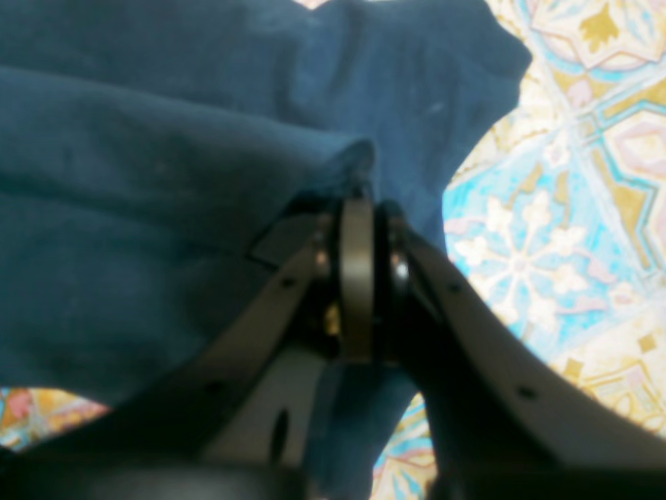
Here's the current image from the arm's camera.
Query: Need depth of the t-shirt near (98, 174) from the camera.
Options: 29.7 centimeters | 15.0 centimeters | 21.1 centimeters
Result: 15.0 centimeters
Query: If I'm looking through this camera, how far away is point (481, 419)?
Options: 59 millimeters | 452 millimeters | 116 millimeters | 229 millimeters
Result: 59 millimeters
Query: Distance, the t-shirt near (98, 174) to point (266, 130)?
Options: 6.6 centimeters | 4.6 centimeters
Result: 6.6 centimeters
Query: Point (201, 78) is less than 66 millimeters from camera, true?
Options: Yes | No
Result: No
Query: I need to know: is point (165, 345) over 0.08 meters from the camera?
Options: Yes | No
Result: Yes
